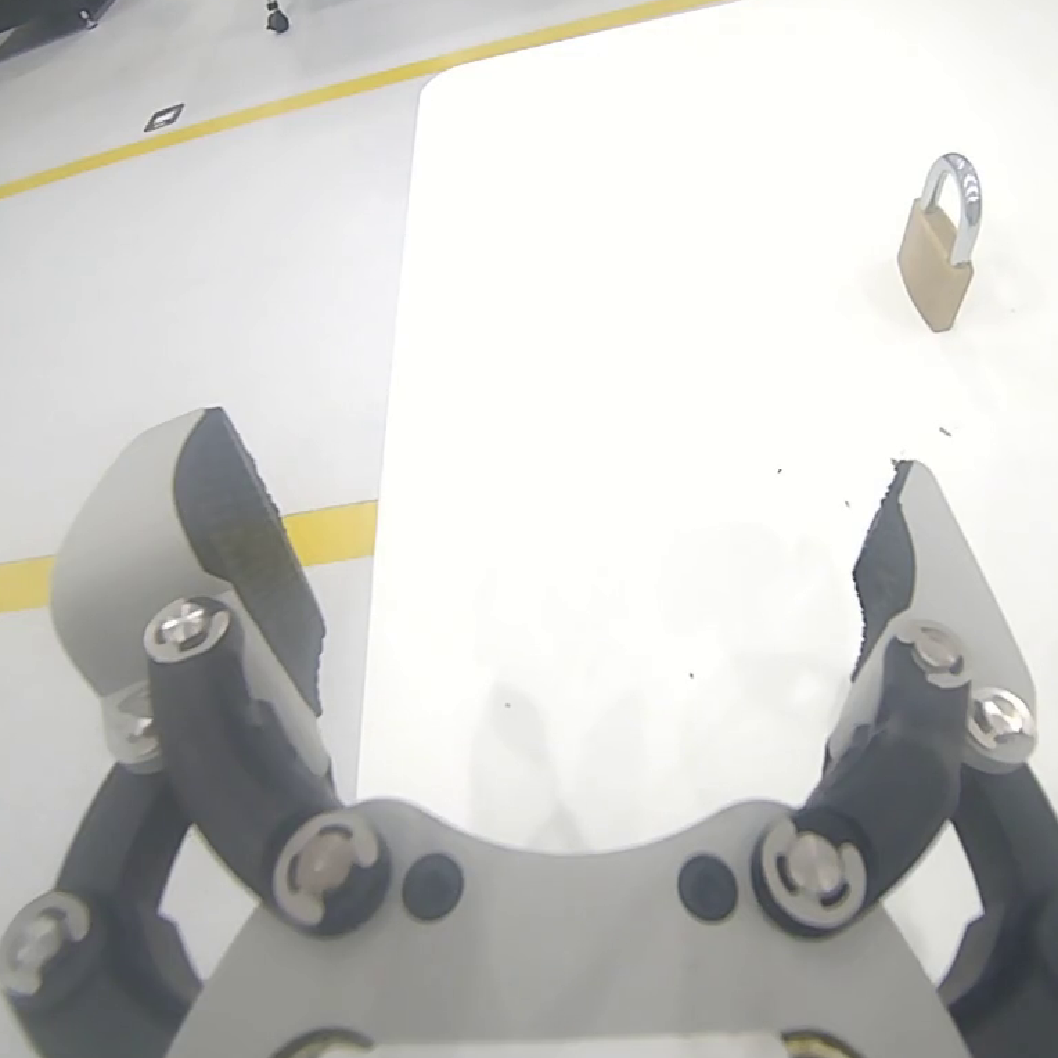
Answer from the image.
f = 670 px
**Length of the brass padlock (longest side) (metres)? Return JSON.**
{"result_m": 0.064}

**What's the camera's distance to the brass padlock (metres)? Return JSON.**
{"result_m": 0.257}

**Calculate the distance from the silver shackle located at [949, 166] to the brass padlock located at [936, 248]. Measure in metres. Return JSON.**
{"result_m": 0.031}

